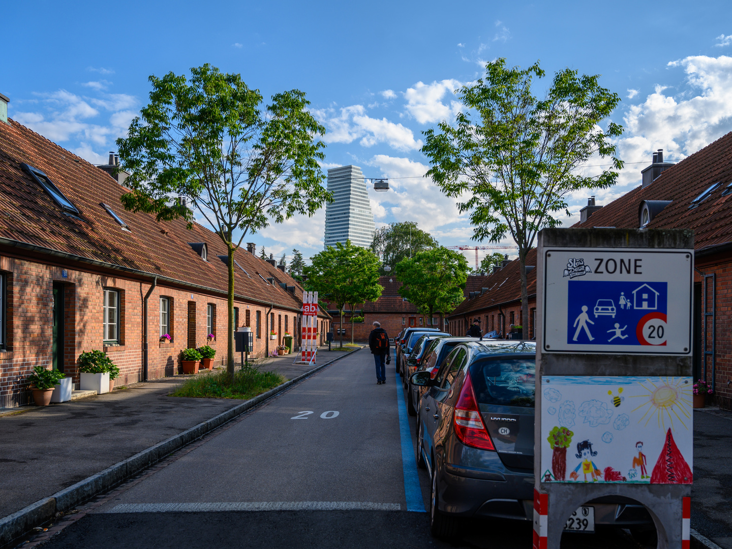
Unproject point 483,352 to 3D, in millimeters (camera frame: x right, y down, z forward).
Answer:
(957, 630, 4741)

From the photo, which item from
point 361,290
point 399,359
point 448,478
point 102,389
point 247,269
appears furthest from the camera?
point 361,290

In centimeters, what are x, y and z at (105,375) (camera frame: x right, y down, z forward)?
(-582, 226, 1296)

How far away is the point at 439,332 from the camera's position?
1805 cm

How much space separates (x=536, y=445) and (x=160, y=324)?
15992 millimetres

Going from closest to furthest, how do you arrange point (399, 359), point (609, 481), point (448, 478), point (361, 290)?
point (609, 481), point (448, 478), point (399, 359), point (361, 290)

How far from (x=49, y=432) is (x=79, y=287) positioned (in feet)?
17.1

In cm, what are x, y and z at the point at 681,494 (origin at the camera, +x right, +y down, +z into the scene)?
(185, 129, 342)

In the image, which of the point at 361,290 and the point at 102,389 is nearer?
the point at 102,389

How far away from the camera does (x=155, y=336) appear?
1707cm

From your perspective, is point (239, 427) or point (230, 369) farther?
point (230, 369)

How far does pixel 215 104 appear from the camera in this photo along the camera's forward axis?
506 inches

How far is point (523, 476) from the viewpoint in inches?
156

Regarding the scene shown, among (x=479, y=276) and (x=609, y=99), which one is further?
(x=479, y=276)

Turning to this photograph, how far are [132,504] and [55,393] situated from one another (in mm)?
6998

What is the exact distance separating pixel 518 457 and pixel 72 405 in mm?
9712

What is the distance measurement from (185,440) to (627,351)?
664 cm

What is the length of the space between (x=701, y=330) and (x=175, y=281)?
14.0m

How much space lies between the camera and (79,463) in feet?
21.1

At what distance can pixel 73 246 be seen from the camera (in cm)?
1228

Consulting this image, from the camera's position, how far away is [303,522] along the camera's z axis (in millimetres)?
4789

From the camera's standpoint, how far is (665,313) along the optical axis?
3466 mm

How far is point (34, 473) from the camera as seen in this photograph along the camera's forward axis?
6000 millimetres
